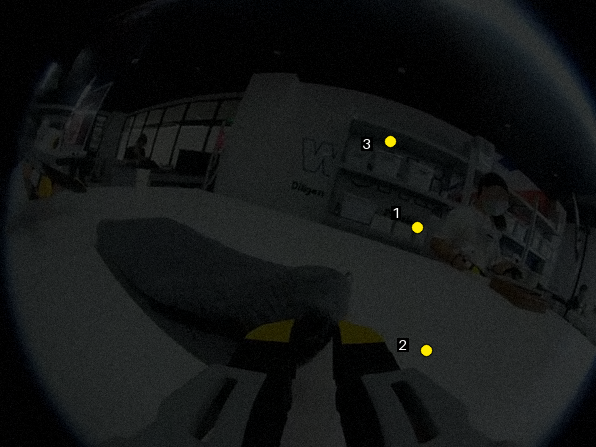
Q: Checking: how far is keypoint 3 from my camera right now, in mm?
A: 2126 mm
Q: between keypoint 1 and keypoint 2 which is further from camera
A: keypoint 1
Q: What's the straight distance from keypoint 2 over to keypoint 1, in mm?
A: 2233 mm
